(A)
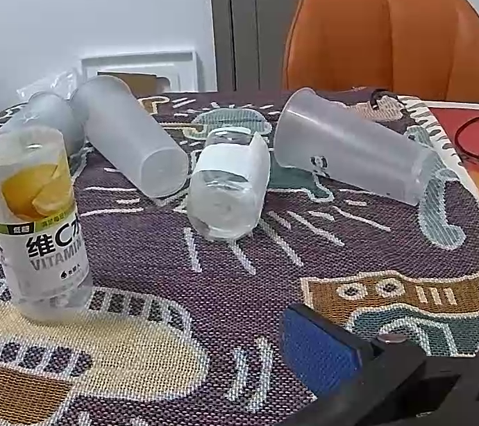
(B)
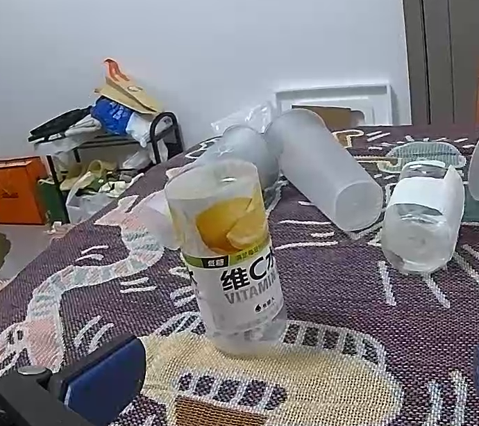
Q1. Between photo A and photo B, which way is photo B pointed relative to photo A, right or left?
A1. left

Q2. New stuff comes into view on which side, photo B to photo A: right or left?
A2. right

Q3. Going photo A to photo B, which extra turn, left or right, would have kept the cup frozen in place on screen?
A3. right

